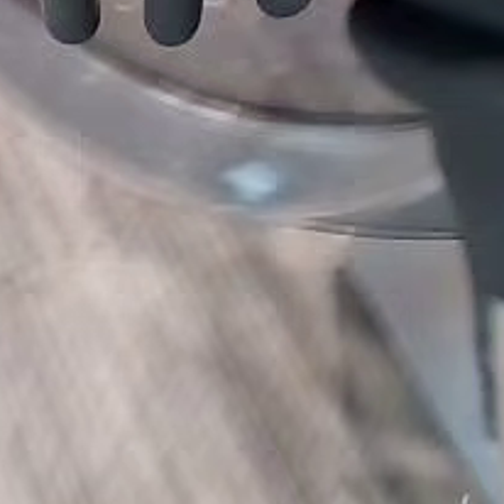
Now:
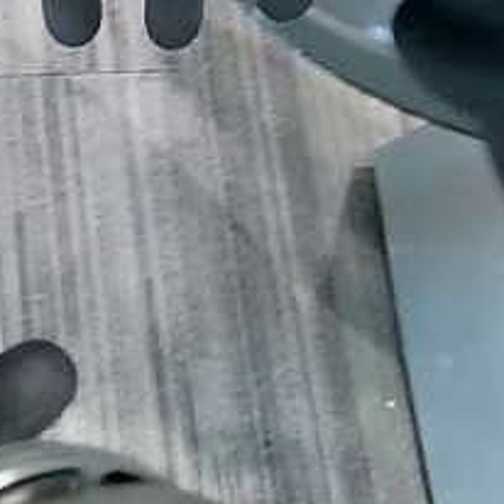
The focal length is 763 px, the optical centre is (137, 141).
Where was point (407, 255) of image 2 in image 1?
[415, 343]
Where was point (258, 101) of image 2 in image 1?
[219, 233]
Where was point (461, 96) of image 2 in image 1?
on the gripper
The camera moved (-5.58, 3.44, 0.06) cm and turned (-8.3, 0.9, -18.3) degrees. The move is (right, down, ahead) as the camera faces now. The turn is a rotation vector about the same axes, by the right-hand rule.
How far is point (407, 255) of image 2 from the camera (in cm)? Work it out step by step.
In image 1: (415, 343)
Lens distortion: small
Corrected for the turn = (415, 343) rotated by (8.3, -0.9, 18.3) degrees = (335, 301)
Parallax in x = 335 − 407 = -72 px
Pixels from centre = 335 − 137 = 198 px
Depth = (focal length × move right − pixels from centre × move ahead) / parallax = (763 × (-5.58) − 198 × 0.06) / (-72) = (-4257.54 − 11.88) / (-72) = -4269.42 / (-72) = 59.3 cm
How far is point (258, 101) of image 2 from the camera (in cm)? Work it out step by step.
In image 1: (219, 233)
Lens distortion: small
Corrected for the turn = (219, 233) rotated by (8.3, -0.9, 18.3) degrees = (191, 143)
Parallax in x = 191 − 258 = -67 px
Pixels from centre = 191 − 137 = 54 px
Depth = (focal length × move right − pixels from centre × move ahead) / parallax = (763 × (-5.58) − 54 × 0.06) / (-67) = (-4257.54 − 3.24) / (-67) = -4260.78 / (-67) = 63.6 cm
